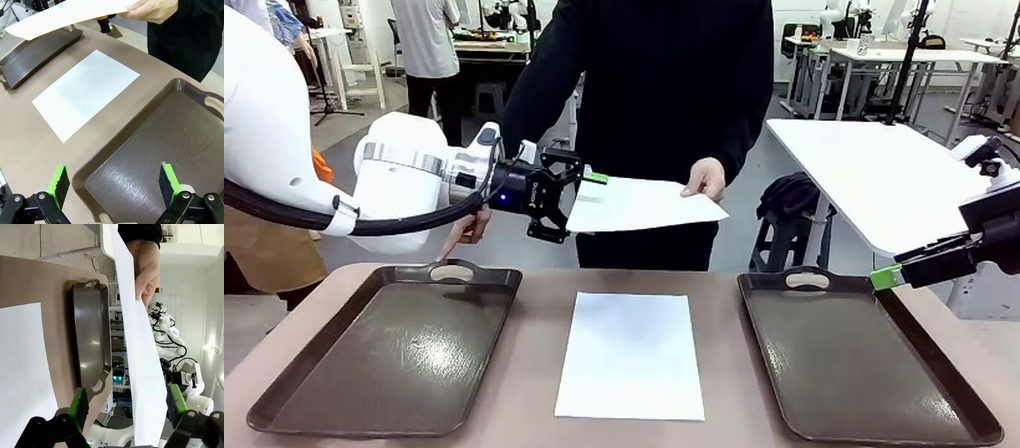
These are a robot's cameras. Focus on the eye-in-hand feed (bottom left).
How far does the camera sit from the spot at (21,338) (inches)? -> 11.7
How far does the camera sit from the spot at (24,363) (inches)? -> 12.0
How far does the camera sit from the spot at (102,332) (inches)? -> 27.9
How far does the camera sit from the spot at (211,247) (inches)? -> 106.8
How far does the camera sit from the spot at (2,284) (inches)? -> 9.6
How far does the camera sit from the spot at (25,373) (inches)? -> 12.0
